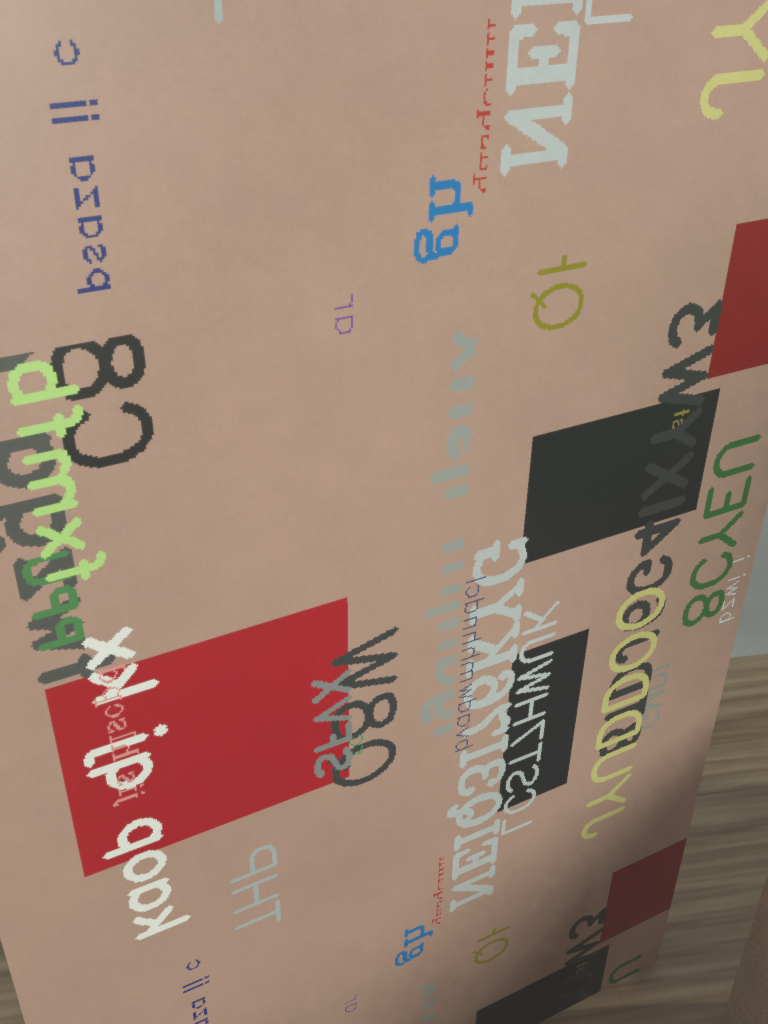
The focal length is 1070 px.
1. I need the actual distance from point x=606, y=47 to point x=679, y=425, not the on-screen one. (Unit: centimetres) Use a full sentence.
The Euclidean distance from point x=606, y=47 to point x=679, y=425 measures 8.2 cm.
2. I need the actual distance from point x=132, y=819 to point x=419, y=147, not the on-screen one. (Unit: centimetres) Use a full sentence.
The Euclidean distance from point x=132, y=819 to point x=419, y=147 measures 13.3 cm.
3. I need the actual distance from point x=378, y=506 to point x=198, y=712, not the on-screen one. (Unit: centimetres) Use a full sentence.
The Euclidean distance from point x=378, y=506 to point x=198, y=712 measures 5.1 cm.
4. Determine whether point x=419, y=147 or point x=132, y=819 is closer to the camera. Use a full sentence.
Of point x=419, y=147 and point x=132, y=819, the shallower in depth is point x=419, y=147.
